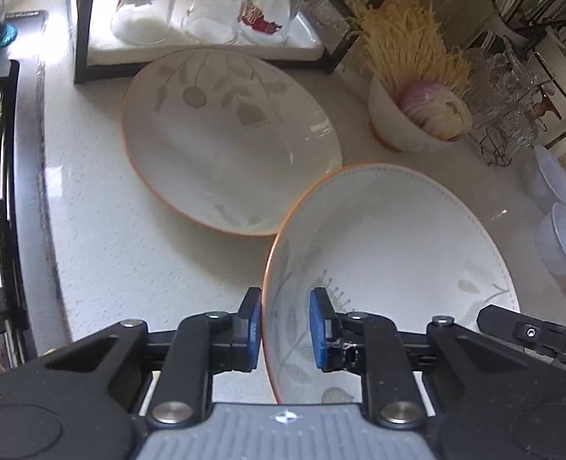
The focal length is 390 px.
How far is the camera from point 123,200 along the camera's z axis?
0.259m

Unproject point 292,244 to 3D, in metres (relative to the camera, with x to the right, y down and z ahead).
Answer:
(0.004, 0.006, 0.171)

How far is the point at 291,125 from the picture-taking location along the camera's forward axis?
1.128ft

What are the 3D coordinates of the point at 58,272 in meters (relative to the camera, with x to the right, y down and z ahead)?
(-0.142, 0.029, 0.218)

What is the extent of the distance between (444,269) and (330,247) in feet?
0.255

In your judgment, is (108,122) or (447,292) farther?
(108,122)

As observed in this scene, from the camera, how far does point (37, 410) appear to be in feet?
0.178

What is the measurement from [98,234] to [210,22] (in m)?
0.254

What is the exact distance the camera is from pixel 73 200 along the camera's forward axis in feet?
0.796

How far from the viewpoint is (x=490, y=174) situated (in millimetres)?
502

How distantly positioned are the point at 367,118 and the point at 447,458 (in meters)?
0.415

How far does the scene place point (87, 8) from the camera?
21.6 cm

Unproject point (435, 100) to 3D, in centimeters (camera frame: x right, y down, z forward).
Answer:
(14.1, -11.8, 32.9)

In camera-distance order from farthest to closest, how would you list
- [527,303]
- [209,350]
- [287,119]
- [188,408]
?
[527,303] > [287,119] > [209,350] > [188,408]

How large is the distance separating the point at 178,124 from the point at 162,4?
0.142m

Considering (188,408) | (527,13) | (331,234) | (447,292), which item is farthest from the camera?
(527,13)

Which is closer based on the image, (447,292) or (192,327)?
(192,327)

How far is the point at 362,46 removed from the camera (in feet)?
1.125

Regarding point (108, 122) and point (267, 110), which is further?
point (267, 110)

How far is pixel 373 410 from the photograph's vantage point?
2.45 inches

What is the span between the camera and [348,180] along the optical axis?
189mm

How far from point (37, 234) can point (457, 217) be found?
0.265 m

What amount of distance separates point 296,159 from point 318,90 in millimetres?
116
